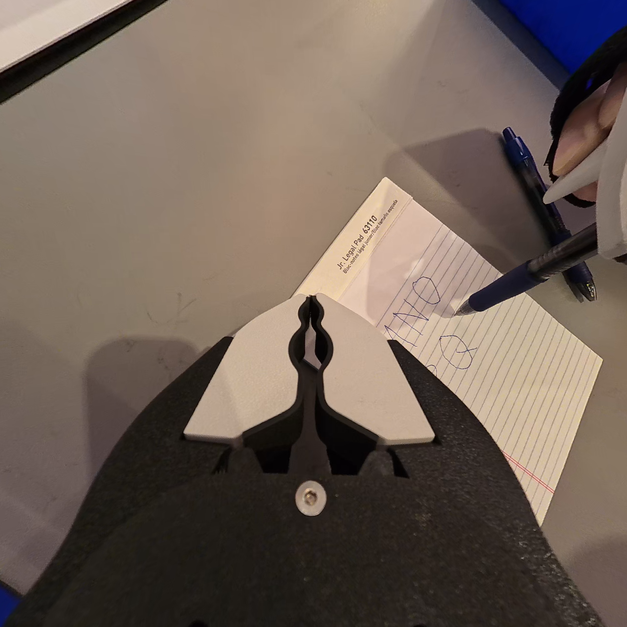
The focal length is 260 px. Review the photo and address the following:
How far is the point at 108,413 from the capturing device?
0.124 meters

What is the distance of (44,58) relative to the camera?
0.141 metres

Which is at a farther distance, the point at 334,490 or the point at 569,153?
the point at 569,153

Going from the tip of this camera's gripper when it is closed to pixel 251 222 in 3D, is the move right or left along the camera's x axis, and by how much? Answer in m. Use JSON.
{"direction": "left", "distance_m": 0.035}

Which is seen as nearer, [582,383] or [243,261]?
[243,261]

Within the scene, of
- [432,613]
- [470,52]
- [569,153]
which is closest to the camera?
[432,613]

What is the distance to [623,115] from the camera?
7.4 cm

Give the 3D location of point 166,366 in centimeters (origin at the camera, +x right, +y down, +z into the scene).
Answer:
(-7.4, 2.7, 13.2)

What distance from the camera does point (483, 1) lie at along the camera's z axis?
0.728ft

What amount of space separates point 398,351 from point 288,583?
67 mm

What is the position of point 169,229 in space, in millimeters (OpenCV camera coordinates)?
(-78, -45, 142)

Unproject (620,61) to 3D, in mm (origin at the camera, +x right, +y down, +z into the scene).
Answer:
(105, -86, 90)

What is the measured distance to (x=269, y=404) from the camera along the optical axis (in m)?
0.071

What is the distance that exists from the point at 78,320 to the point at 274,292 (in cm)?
9.5

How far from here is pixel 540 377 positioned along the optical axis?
178 mm

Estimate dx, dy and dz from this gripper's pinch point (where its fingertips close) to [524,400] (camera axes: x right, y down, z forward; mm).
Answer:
(139, 65, 28)

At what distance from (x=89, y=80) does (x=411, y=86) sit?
0.670ft

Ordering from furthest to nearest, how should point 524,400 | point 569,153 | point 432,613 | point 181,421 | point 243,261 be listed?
point 524,400, point 243,261, point 569,153, point 181,421, point 432,613

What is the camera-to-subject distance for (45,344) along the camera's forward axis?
123 mm

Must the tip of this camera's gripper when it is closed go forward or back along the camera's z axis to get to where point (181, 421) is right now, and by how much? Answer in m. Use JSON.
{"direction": "back", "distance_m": 0.078}

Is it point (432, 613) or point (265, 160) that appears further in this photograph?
point (265, 160)

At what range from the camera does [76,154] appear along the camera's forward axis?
0.138m

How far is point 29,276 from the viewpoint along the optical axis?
0.412 feet

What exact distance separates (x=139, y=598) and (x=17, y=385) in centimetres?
13.5

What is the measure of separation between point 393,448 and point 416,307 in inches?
4.69

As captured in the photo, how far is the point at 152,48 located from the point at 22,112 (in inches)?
3.10

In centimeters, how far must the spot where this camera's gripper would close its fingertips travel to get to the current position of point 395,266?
6.2
